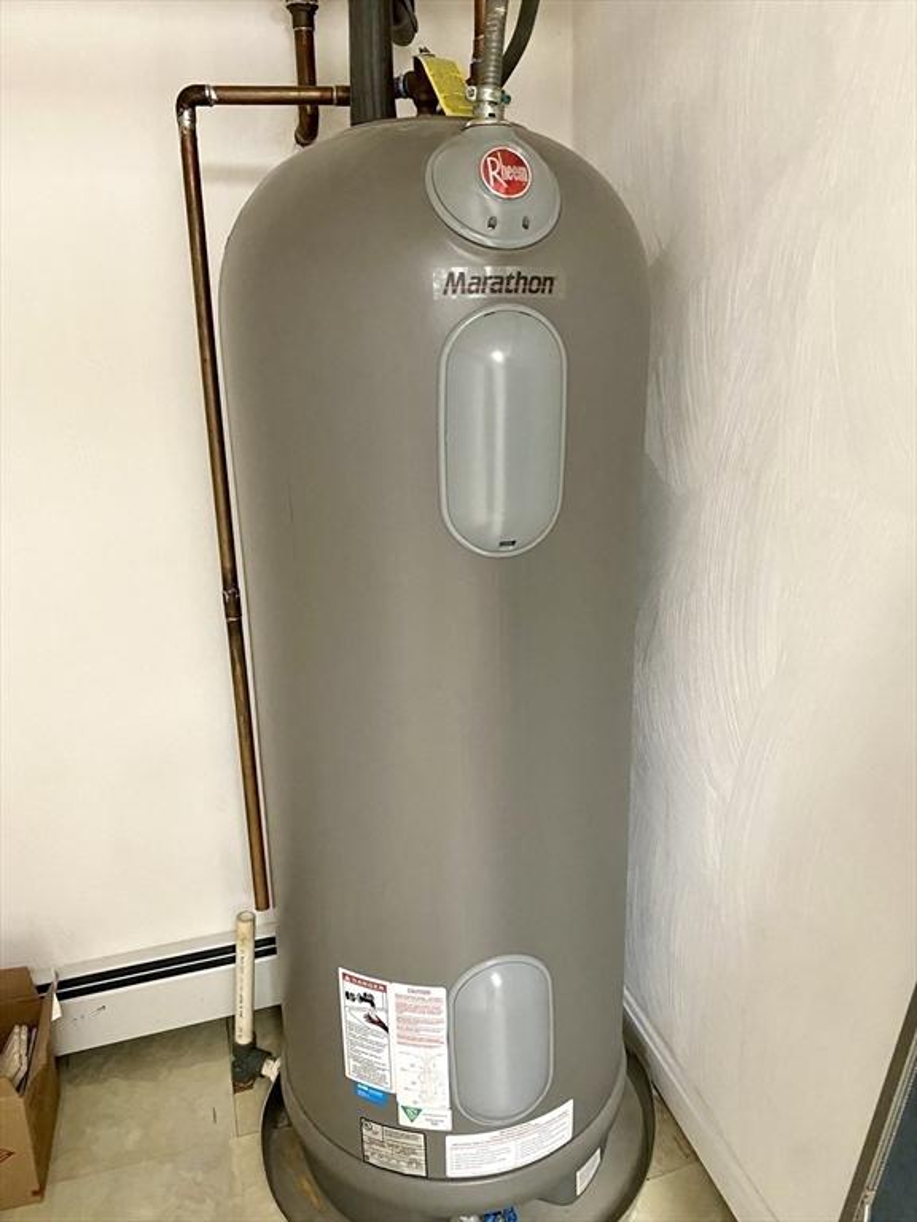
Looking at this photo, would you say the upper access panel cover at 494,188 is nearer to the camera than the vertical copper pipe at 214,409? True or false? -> True
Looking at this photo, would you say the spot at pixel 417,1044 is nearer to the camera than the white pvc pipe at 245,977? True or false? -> True
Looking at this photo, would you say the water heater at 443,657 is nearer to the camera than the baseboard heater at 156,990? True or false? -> True
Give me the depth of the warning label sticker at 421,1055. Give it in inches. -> 87.3 in
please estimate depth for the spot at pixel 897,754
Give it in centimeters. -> 195.6 cm
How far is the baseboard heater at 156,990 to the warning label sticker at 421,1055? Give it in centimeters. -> 86.8 cm
